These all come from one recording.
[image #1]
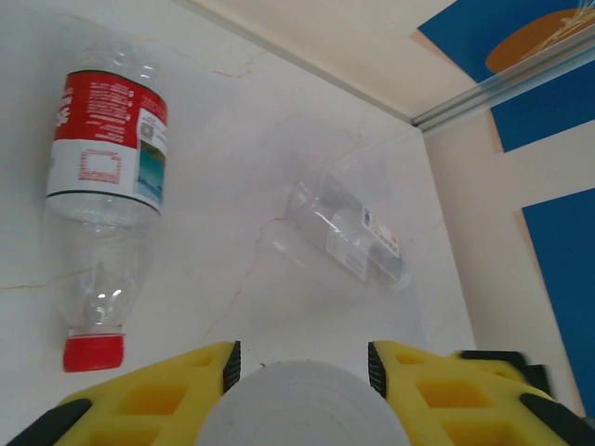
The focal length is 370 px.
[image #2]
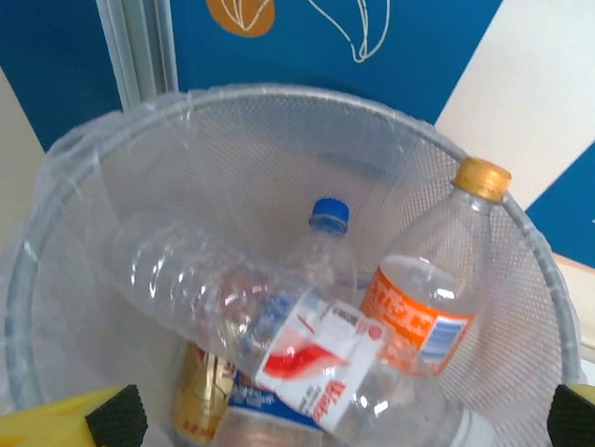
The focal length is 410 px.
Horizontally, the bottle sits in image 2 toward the right.
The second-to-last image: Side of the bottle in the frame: left.
